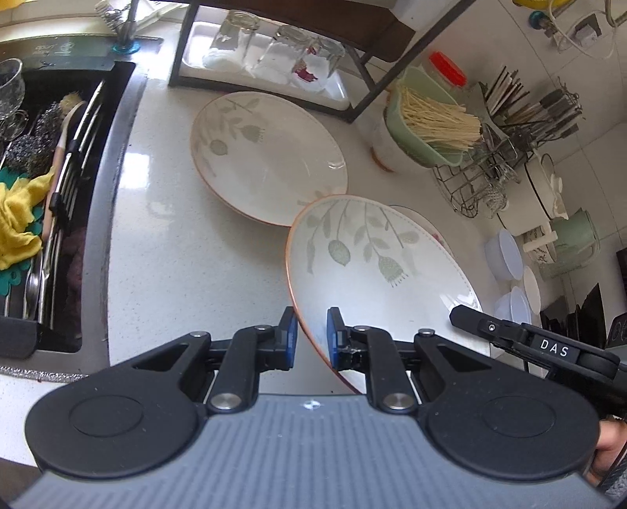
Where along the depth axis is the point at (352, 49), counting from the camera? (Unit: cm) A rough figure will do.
around 43 centimetres
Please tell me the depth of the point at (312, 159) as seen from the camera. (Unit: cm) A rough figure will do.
around 36 centimetres
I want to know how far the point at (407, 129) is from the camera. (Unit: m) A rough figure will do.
around 0.34 metres
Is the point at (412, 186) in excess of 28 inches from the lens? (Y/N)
N
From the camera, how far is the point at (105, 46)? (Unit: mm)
around 266 millimetres
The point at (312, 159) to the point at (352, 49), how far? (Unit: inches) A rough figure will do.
around 10 inches
